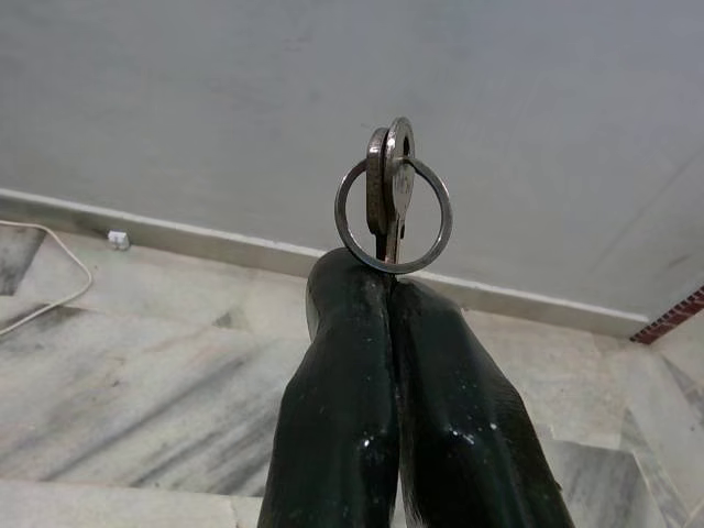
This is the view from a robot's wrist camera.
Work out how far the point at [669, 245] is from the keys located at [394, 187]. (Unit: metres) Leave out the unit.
1.11
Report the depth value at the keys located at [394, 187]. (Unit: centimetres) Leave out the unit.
9
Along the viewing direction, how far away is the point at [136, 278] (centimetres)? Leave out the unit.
92
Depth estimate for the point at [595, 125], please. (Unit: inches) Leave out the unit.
31
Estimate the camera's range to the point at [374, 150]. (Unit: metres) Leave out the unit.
0.08
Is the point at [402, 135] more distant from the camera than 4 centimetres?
yes
